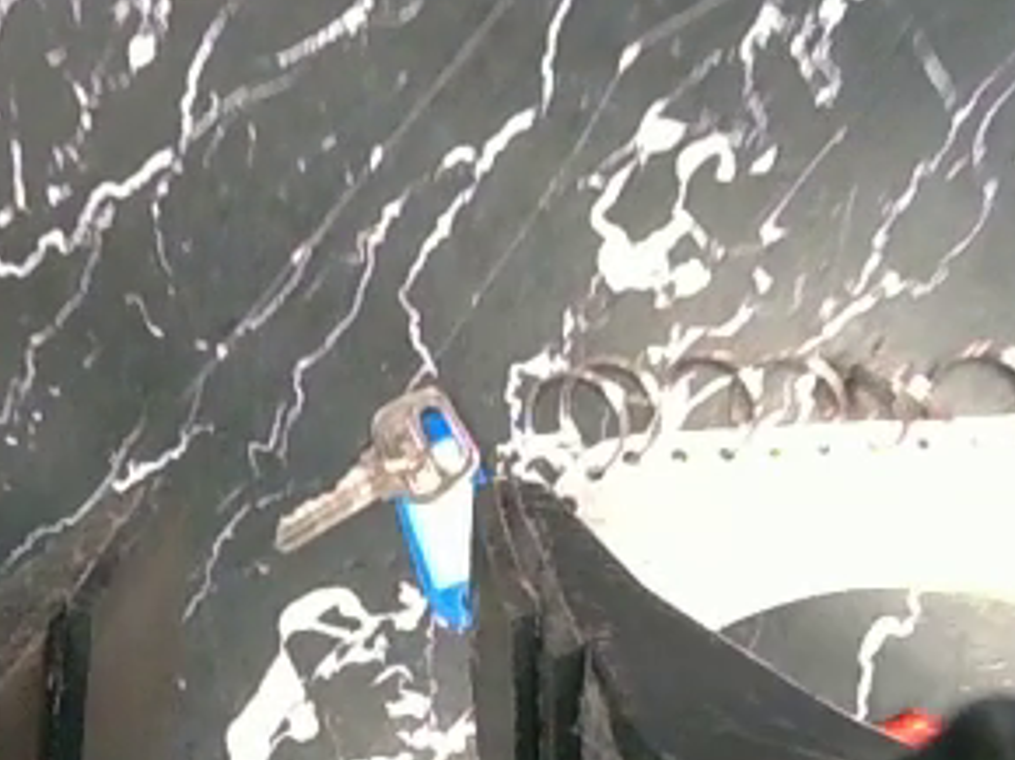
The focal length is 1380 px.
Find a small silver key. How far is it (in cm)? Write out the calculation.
Location: (407, 460)
Edge pixels: (294, 509), (460, 426)
Size in pixels = √((460 - 294)² + (509 - 426)²) = 186 px
Actual size ≈ 4.3 cm
Depth = focal length · actual size / size in pixels = 1380 · 4.3 / 186 = 31.9 cm
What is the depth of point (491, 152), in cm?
32.2
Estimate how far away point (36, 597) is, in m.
0.106
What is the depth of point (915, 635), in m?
0.286
